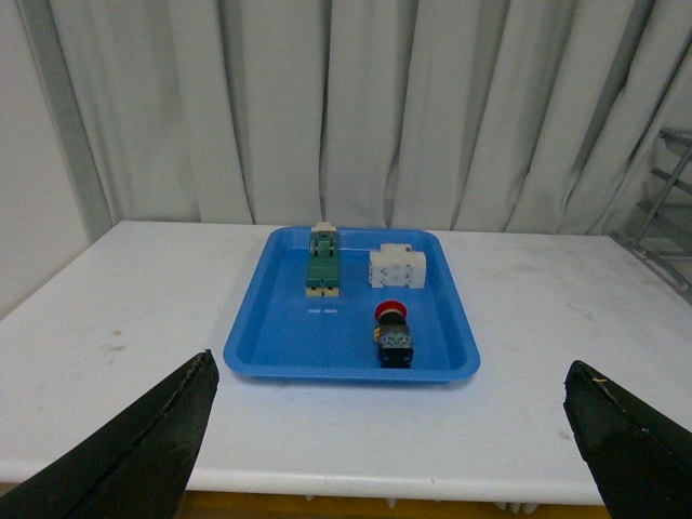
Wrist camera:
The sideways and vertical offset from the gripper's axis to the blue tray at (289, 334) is 7.5 cm left and 25.8 cm down.
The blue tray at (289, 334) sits 42.3 cm from the gripper's fingertips.
